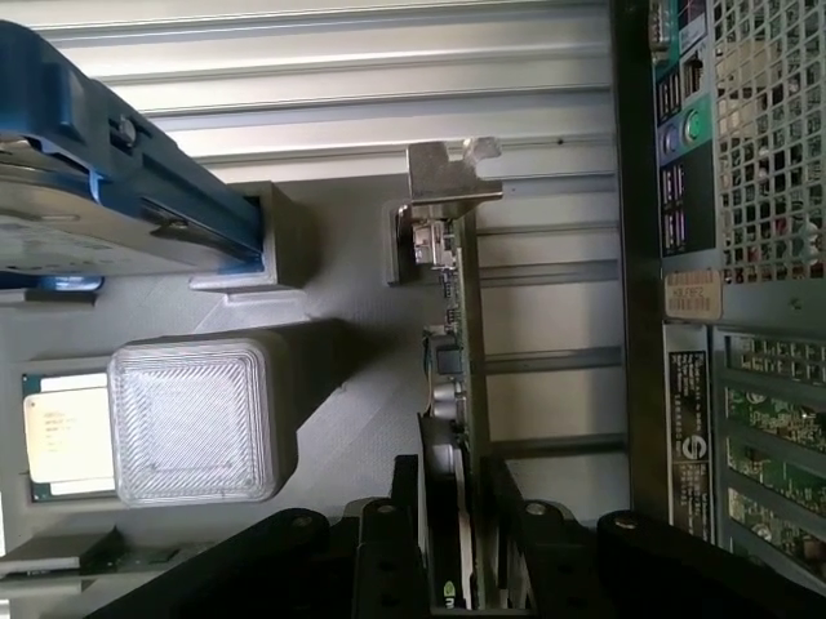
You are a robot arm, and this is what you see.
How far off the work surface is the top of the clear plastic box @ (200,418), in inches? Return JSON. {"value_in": 5.5}
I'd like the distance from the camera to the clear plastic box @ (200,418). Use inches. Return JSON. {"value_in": 3.3}
